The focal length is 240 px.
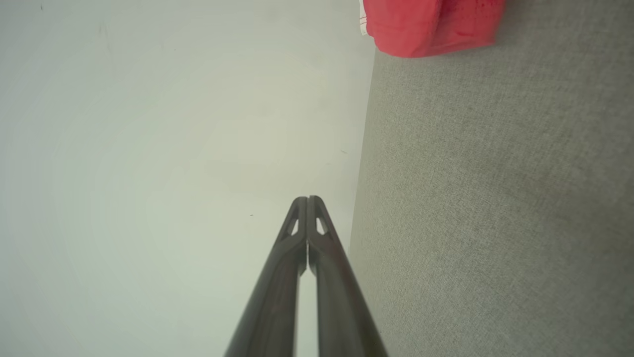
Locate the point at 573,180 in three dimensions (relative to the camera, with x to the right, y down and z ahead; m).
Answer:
(0.122, -0.008, 0.111)

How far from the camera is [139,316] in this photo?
0.736 m

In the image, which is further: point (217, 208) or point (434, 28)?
point (217, 208)

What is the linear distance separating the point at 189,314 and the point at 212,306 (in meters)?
0.069

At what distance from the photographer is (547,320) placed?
0.122 metres

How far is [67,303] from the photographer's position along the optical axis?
2.206 ft

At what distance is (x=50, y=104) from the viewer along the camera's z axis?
47.9 centimetres

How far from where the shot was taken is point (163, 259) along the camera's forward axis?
69.4 centimetres

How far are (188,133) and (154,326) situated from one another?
0.628m

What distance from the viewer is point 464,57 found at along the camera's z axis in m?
0.183

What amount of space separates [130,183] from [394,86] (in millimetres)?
639

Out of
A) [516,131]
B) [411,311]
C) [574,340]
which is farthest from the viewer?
[411,311]

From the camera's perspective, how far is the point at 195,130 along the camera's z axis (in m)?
0.567

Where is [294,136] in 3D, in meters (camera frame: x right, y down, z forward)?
(-0.055, -0.149, 0.588)

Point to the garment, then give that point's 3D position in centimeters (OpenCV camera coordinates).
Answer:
[426,25], at (6.2, -9.9, 13.6)

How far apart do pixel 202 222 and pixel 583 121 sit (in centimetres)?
71.1

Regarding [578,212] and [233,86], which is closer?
[578,212]

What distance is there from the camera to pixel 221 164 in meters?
0.604
